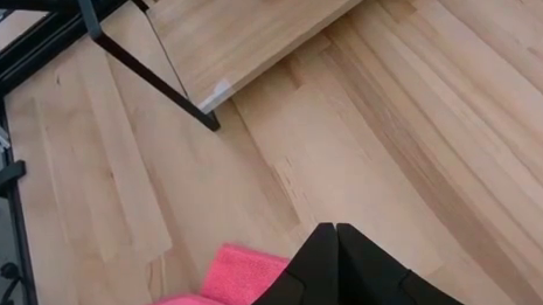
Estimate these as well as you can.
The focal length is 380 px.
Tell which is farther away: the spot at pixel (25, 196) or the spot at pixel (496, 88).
the spot at pixel (25, 196)
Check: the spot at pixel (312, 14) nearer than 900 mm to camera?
yep
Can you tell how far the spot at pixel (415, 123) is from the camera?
around 370 mm
